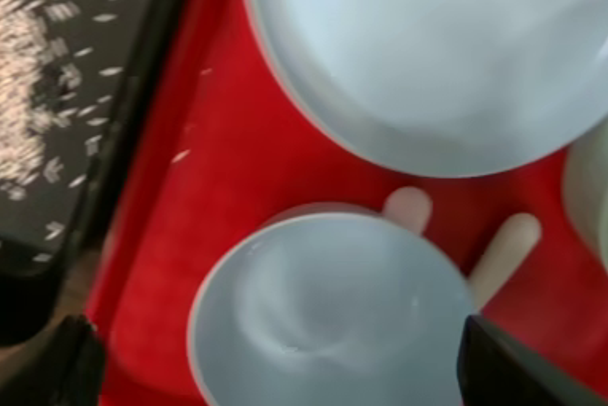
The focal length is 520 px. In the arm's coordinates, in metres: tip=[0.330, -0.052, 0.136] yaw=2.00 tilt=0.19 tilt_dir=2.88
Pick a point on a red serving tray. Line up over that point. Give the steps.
Red serving tray: at (236, 161)
Going straight down, the gripper lands at: (240, 137)
Gap right in the picture ~ -0.002 m
Gap up in the picture ~ -0.011 m
Picture right, in the arm's axes = (cos(yaw), sin(yaw)) = (cos(2.00), sin(2.00)) = (-0.416, 0.909)
Picture up, in the arm's axes = (-sin(yaw), cos(yaw)) = (-0.909, -0.416)
Move = gap right * picture right + gap up * picture up = -0.002 * (-0.416, 0.909) + (-0.011) * (-0.909, -0.416) = (0.011, 0.003) m
Target = tip + move = (0.330, -0.052) + (0.011, 0.003) = (0.341, -0.049) m
Distance to move = sqrt(0.011**2 + 0.003**2) = 0.011 m
Lined up to begin with (within 0.02 m)? 0.011 < 0.02, so yes
